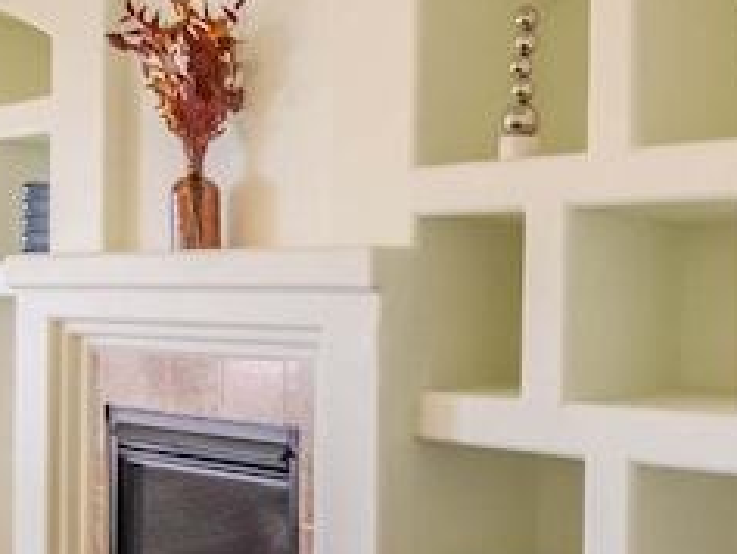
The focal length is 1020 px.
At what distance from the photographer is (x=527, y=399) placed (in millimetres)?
2223

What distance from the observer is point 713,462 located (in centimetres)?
194

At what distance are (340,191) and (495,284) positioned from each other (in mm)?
475

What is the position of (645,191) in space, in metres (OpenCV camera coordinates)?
(0.57, -0.18, 2.06)

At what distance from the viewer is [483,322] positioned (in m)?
2.63

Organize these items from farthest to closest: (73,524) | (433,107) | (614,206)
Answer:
(73,524)
(433,107)
(614,206)

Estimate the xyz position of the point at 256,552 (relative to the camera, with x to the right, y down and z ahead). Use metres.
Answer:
(-0.29, 0.73, 2.73)

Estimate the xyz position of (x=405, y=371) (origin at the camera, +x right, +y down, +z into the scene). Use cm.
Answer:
(9, 22, 239)

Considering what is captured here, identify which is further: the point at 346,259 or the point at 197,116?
the point at 197,116

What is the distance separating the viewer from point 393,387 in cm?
236

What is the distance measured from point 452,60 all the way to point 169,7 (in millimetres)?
1066

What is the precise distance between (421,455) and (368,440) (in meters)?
0.16

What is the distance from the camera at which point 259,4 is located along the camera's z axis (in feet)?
9.88

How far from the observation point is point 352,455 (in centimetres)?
237

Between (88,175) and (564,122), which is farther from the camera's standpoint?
(88,175)

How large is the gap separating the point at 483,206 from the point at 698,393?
0.71 m

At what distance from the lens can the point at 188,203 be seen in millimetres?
2938

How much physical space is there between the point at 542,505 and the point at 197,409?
981 millimetres

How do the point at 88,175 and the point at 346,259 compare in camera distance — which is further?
the point at 88,175

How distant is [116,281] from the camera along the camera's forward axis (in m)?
2.90

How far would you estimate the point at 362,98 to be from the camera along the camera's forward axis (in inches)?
103

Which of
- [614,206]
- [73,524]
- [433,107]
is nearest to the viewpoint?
[614,206]

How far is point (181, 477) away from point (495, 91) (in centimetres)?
138
